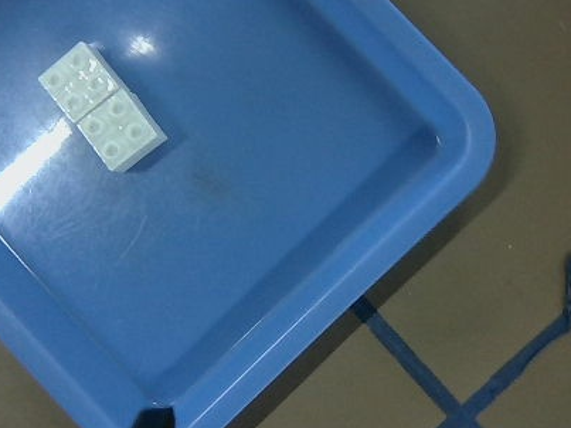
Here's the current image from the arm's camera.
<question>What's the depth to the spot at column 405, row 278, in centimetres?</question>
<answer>35.6 cm.</answer>
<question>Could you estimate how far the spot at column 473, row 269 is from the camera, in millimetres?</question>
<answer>351 mm.</answer>
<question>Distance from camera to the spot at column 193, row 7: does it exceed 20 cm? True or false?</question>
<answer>True.</answer>
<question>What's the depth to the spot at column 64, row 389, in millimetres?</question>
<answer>352 mm.</answer>
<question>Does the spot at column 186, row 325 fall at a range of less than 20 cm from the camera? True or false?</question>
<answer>False.</answer>
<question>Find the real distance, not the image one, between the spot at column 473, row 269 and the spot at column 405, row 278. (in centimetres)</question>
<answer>3.7 cm.</answer>
